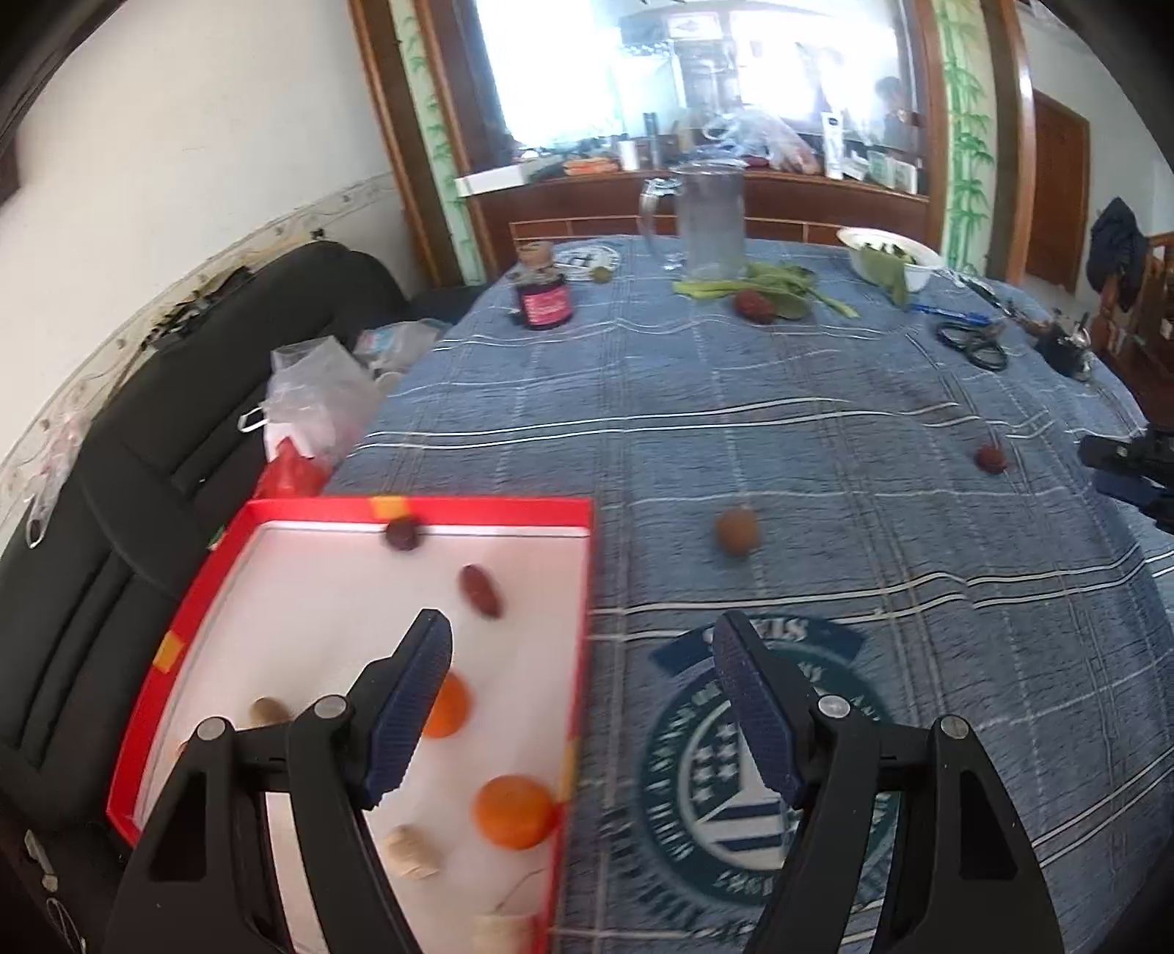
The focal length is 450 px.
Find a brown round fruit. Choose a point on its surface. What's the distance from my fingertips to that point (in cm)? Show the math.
Where the fingertips would meet: pixel (581, 615), depth ≈ 13.1 cm
Brown round fruit: pixel (736, 531), depth ≈ 22.2 cm
Ahead = object depth − fingertip depth = 22.2 − 13.1 = 9.1 cm
Right of the fingertips ≈ 7.9 cm
Down from the fingertips ≈ -1.7 cm
Total distance = √(ahead² + right² + down²) = √(9.1² + 7.9² + (-1.7)²) = 12.2 cm
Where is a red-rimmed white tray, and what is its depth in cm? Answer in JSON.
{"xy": [483, 507], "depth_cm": 25.0}
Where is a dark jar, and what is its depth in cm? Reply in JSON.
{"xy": [543, 301], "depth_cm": 43.3}
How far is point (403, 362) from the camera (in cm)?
92.7
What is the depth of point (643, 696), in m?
0.186
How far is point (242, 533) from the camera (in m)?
0.265
